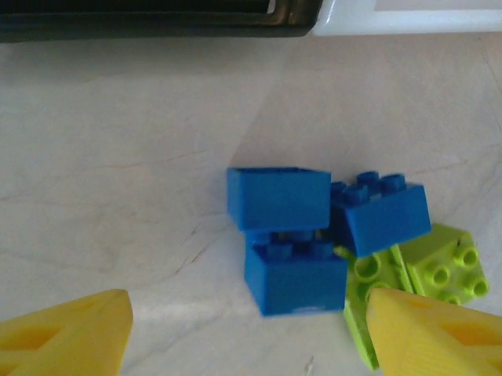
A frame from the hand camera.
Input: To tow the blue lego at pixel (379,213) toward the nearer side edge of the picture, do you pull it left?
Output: No.
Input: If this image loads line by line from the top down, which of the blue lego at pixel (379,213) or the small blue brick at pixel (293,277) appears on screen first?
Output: The blue lego.
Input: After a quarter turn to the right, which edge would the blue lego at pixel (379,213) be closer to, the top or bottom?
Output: Bottom.
